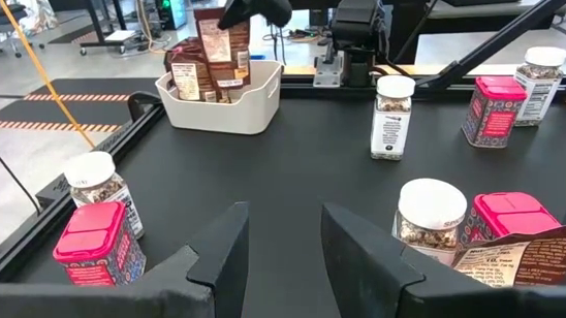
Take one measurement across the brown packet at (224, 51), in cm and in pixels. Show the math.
Real span ≈ 6.5 cm
Opposite edges: (206, 55), (248, 46)
Span in pixels = √((248 - 206)² + (55 - 46)²) = 43 px
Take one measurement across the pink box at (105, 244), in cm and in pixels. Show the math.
Real span ≈ 6.7 cm
Opposite edges: (59, 262), (132, 234)
Span in pixels = √((132 - 59)² + (262 - 234)²) = 78 px
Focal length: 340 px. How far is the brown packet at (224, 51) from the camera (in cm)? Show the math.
Distance from the camera = focal length × real span / span in pixels = 340 × 6.5 / 43 = 51.4 cm
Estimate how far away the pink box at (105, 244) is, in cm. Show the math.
Distance from the camera = focal length × real span / span in pixels = 340 × 6.7 / 78 = 29.2 cm
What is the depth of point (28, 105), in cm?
306.3
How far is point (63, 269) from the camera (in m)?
0.36
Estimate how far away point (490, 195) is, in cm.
27.6
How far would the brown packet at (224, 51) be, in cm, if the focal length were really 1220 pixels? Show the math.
Distance from the camera = focal length × real span / span in pixels = 1220 × 6.5 / 43 = 184.4 cm
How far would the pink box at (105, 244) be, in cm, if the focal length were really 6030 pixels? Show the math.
Distance from the camera = focal length × real span / span in pixels = 6030 × 6.7 / 78 = 518.0 cm
